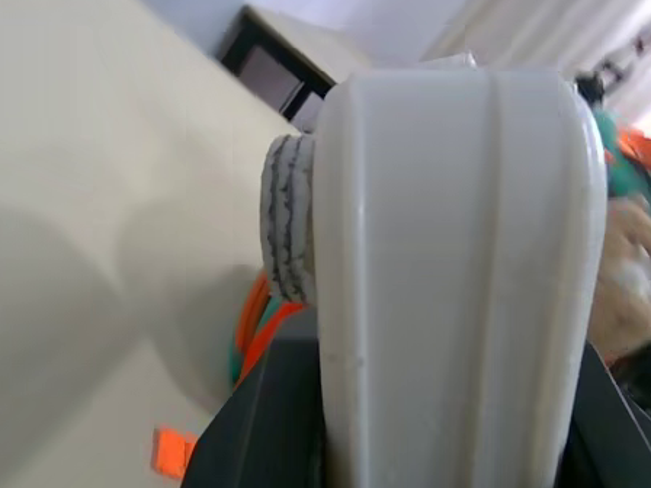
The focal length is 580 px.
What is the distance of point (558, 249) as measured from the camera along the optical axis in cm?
5.7

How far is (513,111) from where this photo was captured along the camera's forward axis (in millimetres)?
61

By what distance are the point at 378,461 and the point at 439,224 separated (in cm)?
2.6

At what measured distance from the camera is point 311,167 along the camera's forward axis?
69mm

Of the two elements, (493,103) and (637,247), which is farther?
(637,247)

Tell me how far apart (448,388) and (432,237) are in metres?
0.02

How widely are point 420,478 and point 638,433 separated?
0.02 metres

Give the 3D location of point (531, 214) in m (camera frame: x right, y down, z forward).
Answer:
(0.021, -0.003, 0.058)

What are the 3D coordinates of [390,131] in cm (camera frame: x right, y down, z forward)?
(0.7, -1.2, 6.1)

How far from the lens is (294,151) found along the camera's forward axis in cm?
7.1

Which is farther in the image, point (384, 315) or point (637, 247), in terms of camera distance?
point (637, 247)

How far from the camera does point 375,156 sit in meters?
0.06

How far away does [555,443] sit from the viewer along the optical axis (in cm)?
5.8

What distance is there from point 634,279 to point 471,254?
8.33 inches

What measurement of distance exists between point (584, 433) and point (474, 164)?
0.103 ft

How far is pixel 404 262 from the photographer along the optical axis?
0.196 feet

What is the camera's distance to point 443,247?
2.34 inches

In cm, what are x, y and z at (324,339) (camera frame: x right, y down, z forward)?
(0.0, 1.0, 6.0)

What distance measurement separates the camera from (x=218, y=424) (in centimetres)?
6.3
